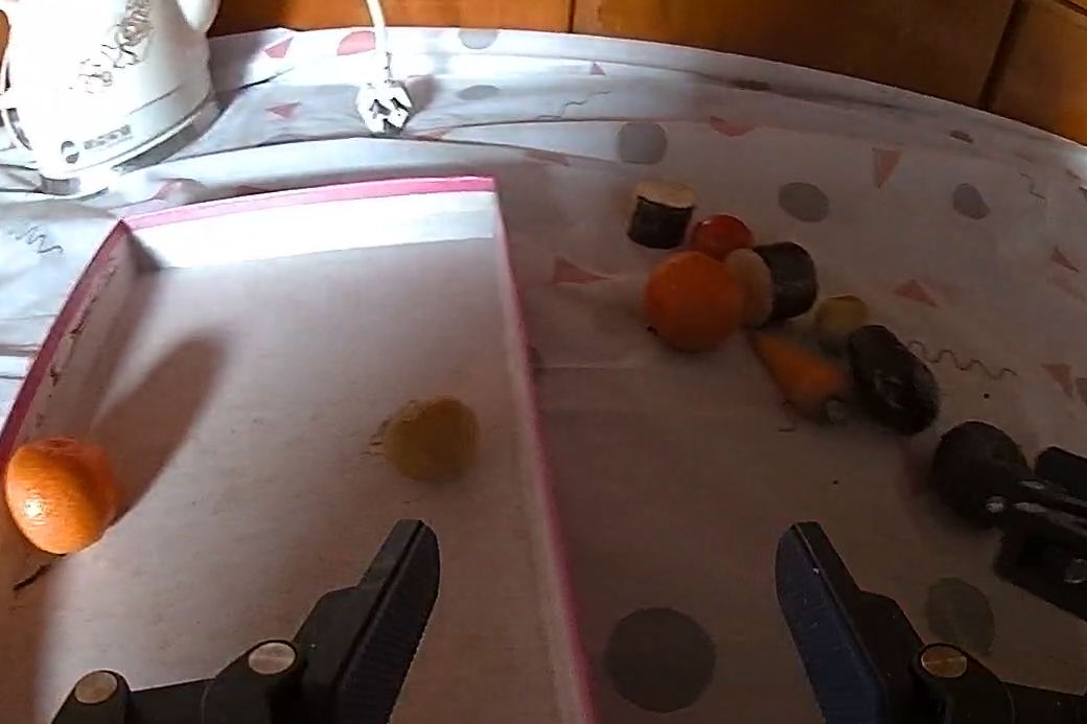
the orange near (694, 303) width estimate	3.8 centimetres
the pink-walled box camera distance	22.5 centimetres
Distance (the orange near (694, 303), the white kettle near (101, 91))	37.4 centimetres
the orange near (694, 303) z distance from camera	24.0 centimetres
